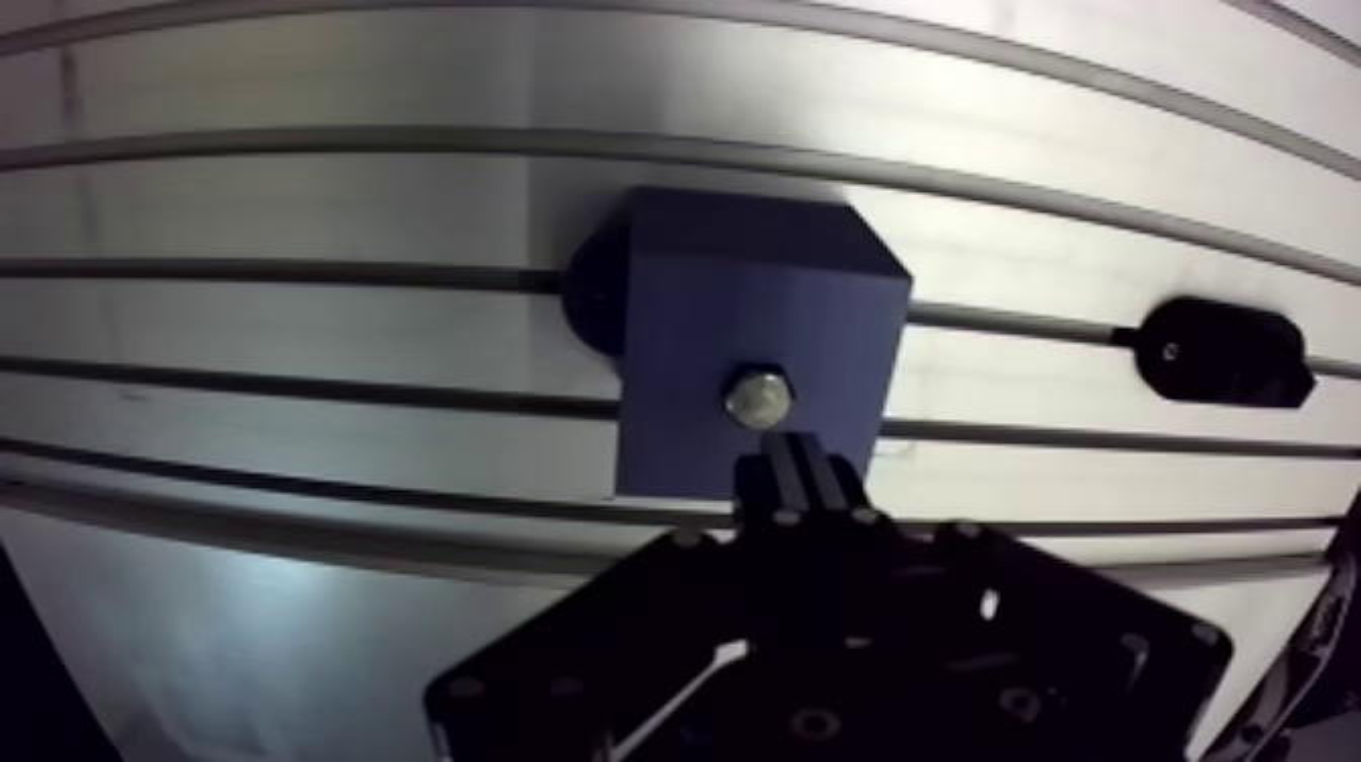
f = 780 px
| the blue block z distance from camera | 20 centimeters |
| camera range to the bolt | 21 centimeters |
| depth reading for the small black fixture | 26 centimeters |
